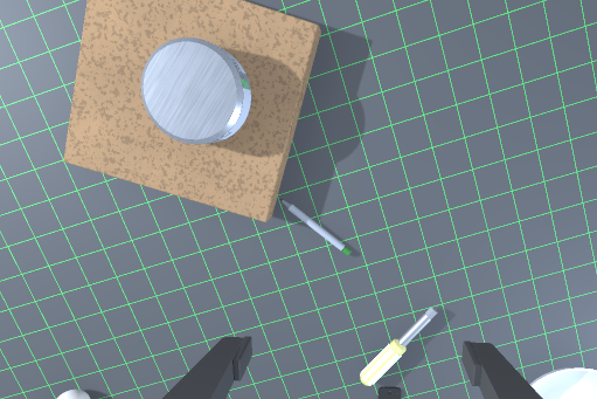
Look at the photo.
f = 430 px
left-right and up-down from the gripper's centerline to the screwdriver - Right 0.04 m, down 0.17 m.
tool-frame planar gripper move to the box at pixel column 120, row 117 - Left 0.22 m, up 0.07 m.
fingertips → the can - 0.29 m.
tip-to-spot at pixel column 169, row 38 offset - Left 0.17 m, up 0.14 m, forward 0.27 m.
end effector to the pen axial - 0.29 m.
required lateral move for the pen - Left.
